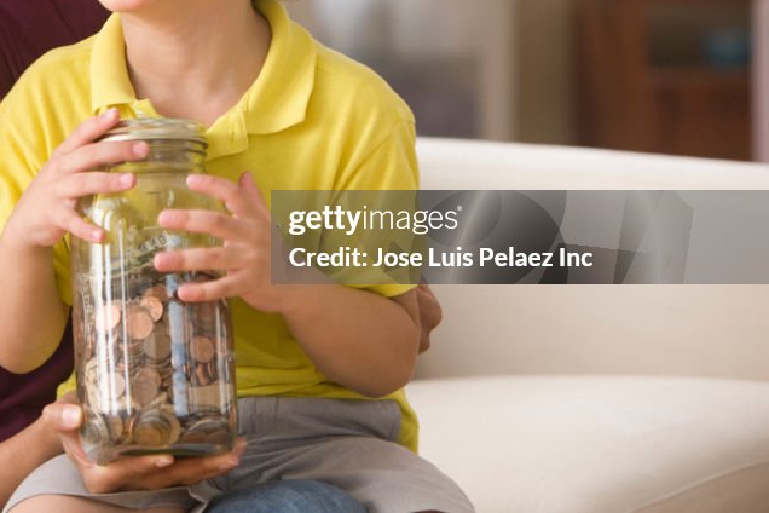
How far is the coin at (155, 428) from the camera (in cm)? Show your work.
Endpoints: (135, 431), (181, 431)
Physical span ≈ 2.7 cm
Span in the image = 181 - 135 = 46 px
Focal length ≈ 2950 px
Depth = focal length × physical span / span in the image = 2950 × 2.7 / 46 = 173.2 cm
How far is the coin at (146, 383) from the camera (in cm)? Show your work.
Endpoints: (147, 364), (146, 405)
Physical span ≈ 2.4 cm
Span in the image = √((147 - 146)² + (405 - 364)²) = 41 px
Depth = focal length × physical span / span in the image = 2950 × 2.4 / 41 = 172.7 cm
